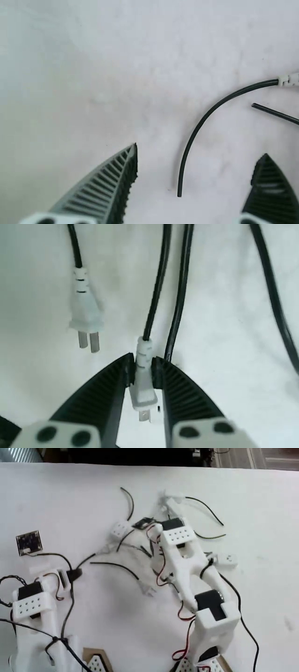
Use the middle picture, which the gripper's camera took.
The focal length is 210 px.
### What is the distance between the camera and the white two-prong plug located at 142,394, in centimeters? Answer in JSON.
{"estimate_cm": 12.8}

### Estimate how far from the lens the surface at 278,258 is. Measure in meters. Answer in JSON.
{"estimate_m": 0.114}

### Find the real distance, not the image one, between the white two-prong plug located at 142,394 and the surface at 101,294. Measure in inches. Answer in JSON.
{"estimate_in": 2.7}

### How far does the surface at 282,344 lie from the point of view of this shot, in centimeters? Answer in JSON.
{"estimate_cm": 14.4}

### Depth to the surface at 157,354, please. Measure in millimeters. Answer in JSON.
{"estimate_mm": 158}

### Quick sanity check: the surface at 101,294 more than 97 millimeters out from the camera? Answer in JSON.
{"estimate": true}

